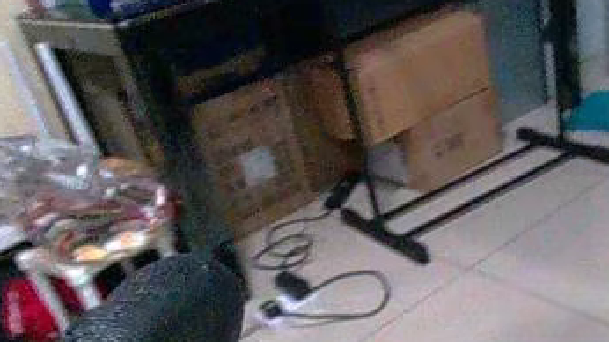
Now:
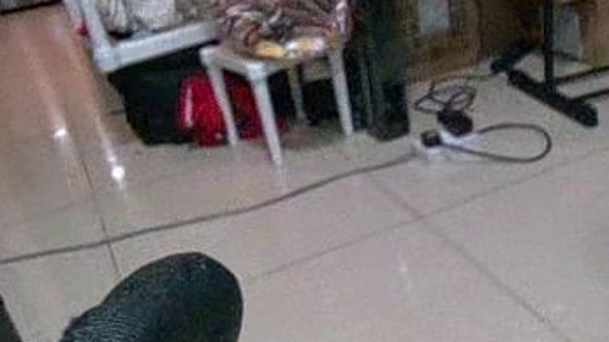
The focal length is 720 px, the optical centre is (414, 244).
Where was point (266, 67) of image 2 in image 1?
[89, 270]
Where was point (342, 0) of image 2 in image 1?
[157, 188]
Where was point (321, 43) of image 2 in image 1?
[142, 237]
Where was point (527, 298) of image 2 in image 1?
out of view
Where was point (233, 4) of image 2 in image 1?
[42, 214]
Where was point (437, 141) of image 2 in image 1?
[277, 311]
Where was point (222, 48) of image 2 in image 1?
[39, 253]
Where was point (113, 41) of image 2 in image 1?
out of view
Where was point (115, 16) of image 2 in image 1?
out of view
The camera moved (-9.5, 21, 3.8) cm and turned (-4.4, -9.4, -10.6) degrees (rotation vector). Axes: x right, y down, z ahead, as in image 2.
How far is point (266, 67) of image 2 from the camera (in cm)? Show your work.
In image 1: (89, 270)
Lens distortion: small
With the camera's turn undone = (89, 270) rotated by (4.4, 9.4, 10.6) degrees = (227, 168)
Shift in y = 168 - 67 = 101 px
Pixels from centre = 168 - 244 = -76 px
Depth = (focal length × move down - pixels from centre × move ahead) / shift = (720 × 21 - (-76) × 3.8) / 101 = (15120 - (-288.8)) / 101 = 15408.8 / 101 = 152.6 cm
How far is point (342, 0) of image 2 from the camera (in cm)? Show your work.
In image 1: (157, 188)
Lens distortion: small
With the camera's turn undone = (157, 188) rotated by (4.4, 9.4, 10.6) degrees = (300, 101)
Shift in y = 101 - 0 = 101 px
Pixels from centre = 101 - 244 = -143 px
Depth = (focal length × move down - pixels from centre × move ahead) / shift = (720 × 21 - (-143) × 3.8) / 101 = (15120 - (-543.4)) / 101 = 15663.4 / 101 = 155.1 cm
